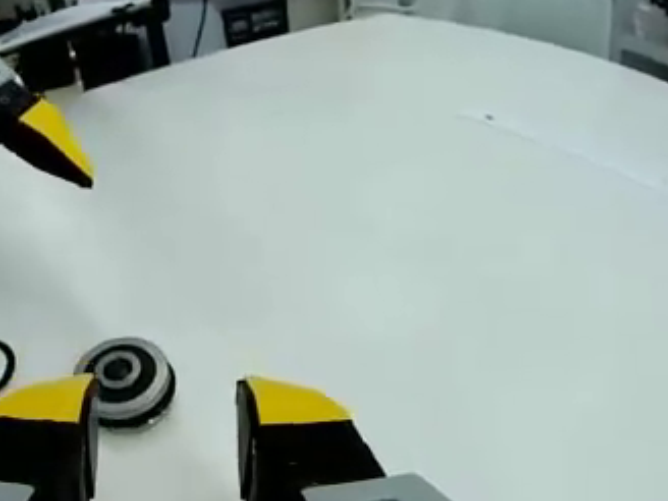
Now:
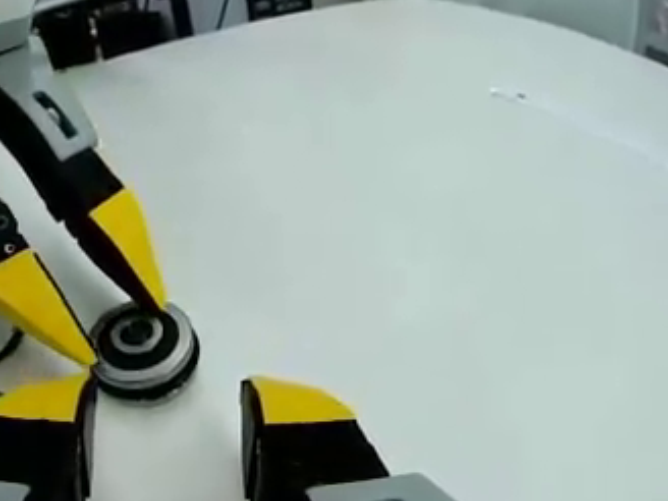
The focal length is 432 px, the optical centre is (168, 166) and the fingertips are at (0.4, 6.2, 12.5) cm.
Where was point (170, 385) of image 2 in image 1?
[150, 413]
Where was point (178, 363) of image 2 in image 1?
[156, 394]
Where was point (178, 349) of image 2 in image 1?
[155, 382]
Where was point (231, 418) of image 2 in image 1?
[209, 443]
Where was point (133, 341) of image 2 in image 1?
[115, 376]
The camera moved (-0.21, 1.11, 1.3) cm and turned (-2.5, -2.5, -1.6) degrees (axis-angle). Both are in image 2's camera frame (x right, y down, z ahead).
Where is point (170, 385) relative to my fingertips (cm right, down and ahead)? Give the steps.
Match in image 1: (150, 413)
Lens distortion: too large to triangulate
Depth ≈ 13.6 cm
Right of the camera ≈ 0.1 cm
Down from the camera ≈ 7.6 cm
From the fingertips = (right, down, depth) - fingertips = (0.1, 7.6, 13.6) - (0.4, 6.2, 12.5) = (-0.3, 1.4, 1.1) cm
Is that point where the fingertips would close? maybe
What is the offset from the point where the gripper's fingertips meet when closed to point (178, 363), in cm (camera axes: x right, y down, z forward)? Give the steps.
Match in image 1: (156, 394)
Lens distortion: too large to triangulate
Depth ≈ 13.8 cm
Right of the camera ≈ 0.3 cm
Down from the camera ≈ 6.8 cm
From the fingertips = (right, down, depth) - fingertips = (0.3, 6.8, 13.8) - (0.4, 6.2, 12.5) = (-0.1, 0.6, 1.3) cm
Is that point where the fingertips would close? maybe
